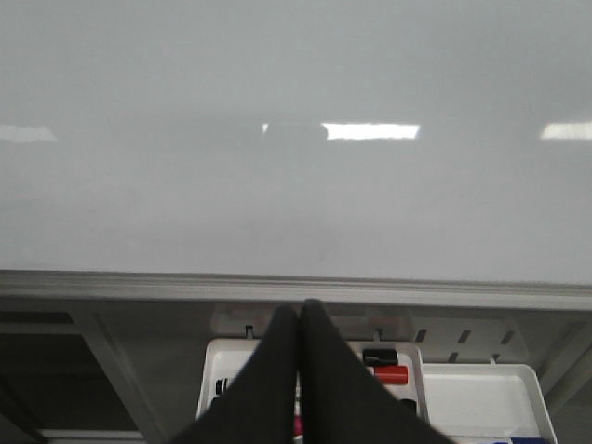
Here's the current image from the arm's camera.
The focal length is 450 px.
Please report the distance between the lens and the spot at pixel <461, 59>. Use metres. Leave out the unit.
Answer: 0.267
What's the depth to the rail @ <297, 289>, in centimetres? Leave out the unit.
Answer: 30.9
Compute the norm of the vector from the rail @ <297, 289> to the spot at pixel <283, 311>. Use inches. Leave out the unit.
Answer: 8.0
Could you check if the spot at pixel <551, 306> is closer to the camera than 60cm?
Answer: Yes.
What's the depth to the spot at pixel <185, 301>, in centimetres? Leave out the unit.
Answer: 31.0
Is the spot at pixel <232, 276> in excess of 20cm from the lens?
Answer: Yes.
